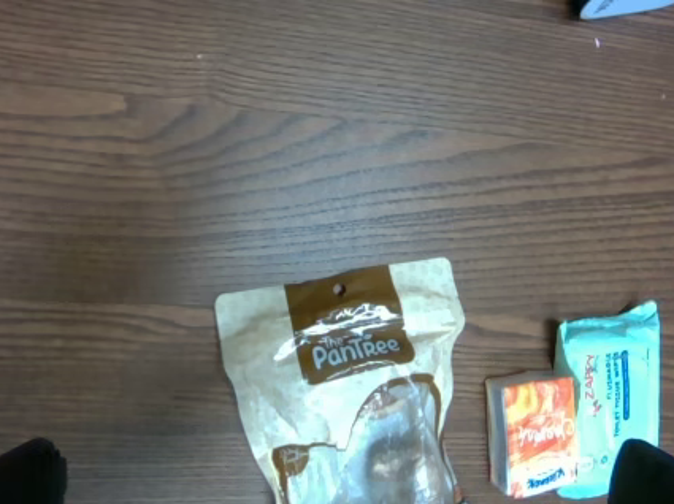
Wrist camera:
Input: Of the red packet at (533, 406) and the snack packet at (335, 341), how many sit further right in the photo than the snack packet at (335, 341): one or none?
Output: One
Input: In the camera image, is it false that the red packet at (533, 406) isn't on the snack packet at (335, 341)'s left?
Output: No
